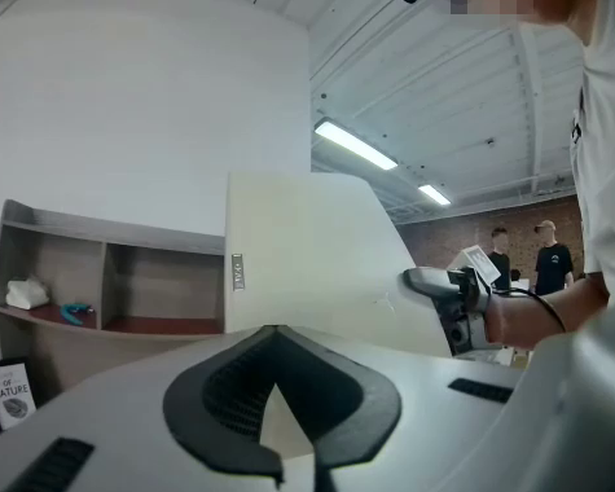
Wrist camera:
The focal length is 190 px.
Distance of the surface at (146, 345) relative to the surface at (391, 181)? Answer: 4.111 m
Depth reading at the surface at (146, 345)? Answer: 0.435 m
Ranking the surface at (350, 161) and the surface at (263, 86) by distance from the camera, which comes out farther? Answer: the surface at (350, 161)
